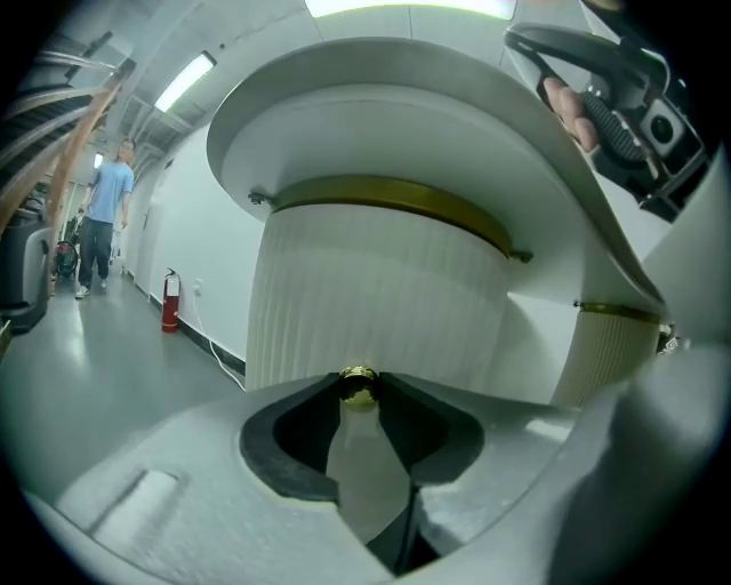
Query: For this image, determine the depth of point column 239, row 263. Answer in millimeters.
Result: 858 mm
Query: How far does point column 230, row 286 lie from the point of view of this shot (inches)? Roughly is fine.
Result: 34 in
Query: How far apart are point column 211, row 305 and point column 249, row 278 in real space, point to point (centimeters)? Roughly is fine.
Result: 42 cm
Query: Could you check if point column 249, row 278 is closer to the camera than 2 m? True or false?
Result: true
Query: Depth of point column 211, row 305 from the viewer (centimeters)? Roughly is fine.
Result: 91 cm
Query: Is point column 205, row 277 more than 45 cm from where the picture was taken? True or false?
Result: true
